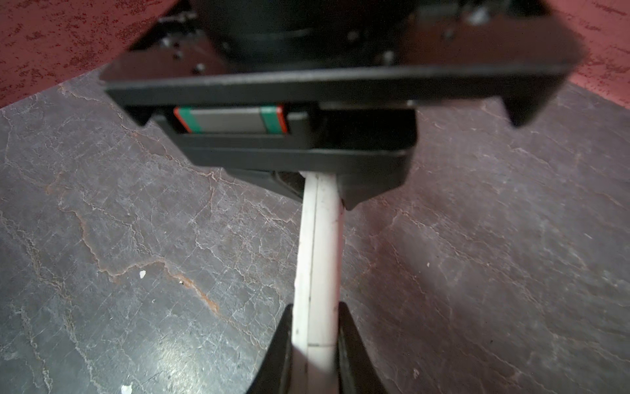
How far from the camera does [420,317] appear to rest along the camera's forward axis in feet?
0.603

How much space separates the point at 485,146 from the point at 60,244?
46.6 cm

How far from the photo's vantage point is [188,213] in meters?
0.230

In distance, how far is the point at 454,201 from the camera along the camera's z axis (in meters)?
0.231

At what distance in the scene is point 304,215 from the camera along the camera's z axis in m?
0.083

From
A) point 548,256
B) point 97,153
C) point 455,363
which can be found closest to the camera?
point 455,363

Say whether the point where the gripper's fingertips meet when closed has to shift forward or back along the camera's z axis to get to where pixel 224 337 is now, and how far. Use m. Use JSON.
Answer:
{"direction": "forward", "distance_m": 0.086}

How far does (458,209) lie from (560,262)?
0.300 feet

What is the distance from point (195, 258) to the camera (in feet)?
0.686

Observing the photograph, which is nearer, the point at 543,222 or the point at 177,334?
the point at 177,334

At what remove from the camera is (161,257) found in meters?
0.210

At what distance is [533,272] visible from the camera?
0.651ft

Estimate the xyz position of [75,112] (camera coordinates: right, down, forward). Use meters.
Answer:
(-0.319, -0.100, 0.300)

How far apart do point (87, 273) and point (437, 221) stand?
0.336m

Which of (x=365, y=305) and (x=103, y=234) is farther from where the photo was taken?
(x=103, y=234)

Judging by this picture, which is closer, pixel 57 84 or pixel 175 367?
pixel 175 367

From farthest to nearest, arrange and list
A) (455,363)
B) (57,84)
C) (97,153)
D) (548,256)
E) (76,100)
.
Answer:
(57,84) > (76,100) > (97,153) > (548,256) > (455,363)

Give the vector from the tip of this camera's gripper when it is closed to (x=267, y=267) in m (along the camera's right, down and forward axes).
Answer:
(-0.040, 0.015, 0.110)

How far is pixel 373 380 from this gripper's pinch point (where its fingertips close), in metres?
0.039

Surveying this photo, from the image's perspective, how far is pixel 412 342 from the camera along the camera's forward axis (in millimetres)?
176

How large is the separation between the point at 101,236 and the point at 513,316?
1.255 ft

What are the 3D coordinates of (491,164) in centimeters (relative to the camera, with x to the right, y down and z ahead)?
(20.5, -2.9, 25.1)

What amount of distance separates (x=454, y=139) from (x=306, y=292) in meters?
0.278

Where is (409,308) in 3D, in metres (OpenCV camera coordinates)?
(0.083, 0.093, 0.187)

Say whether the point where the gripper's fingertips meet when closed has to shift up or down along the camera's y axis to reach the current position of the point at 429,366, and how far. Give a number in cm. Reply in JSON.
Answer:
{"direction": "down", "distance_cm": 7.5}

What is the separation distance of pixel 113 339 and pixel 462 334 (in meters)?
0.284

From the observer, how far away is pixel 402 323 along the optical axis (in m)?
0.182
